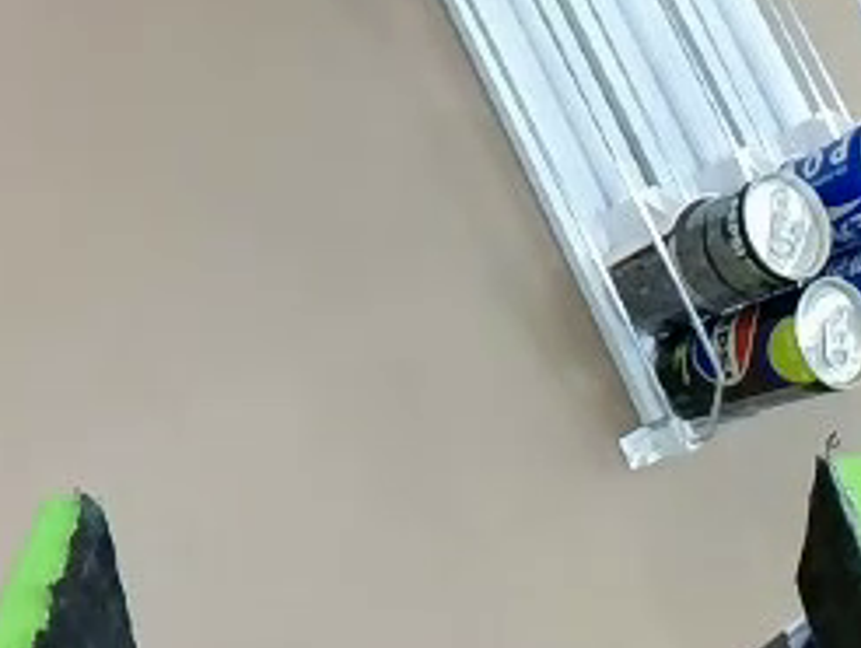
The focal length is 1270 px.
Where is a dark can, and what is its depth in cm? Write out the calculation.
Pixel: (743, 243)
Endpoints: (701, 201), (741, 306)
Span in pixels = sqrt((741 - 701)^2 + (306 - 201)^2) = 112 px
Actual span: about 5.3 cm
Depth = focal length * actual span / span in pixels = 1270 * 5.3 / 112 = 60.1 cm
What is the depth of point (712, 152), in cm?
71.4
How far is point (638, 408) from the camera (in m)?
0.641
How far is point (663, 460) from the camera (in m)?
0.638
